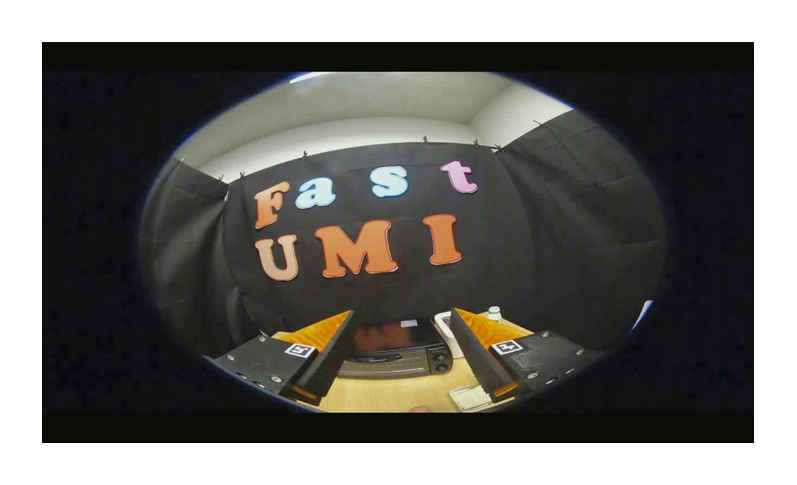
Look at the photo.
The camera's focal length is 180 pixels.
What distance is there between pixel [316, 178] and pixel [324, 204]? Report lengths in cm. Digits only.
17.9
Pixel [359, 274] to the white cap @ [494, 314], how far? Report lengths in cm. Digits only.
57.6
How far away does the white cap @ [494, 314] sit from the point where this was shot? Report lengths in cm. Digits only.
50.9
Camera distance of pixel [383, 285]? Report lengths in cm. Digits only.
78.8
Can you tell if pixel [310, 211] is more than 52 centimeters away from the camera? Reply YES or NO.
YES.
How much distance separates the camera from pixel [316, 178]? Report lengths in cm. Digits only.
78.0
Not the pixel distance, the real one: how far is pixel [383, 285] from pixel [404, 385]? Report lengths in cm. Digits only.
50.1
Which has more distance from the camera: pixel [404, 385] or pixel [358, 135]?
pixel [358, 135]
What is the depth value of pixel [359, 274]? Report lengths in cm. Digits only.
78.4
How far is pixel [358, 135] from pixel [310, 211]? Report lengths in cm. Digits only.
92.7
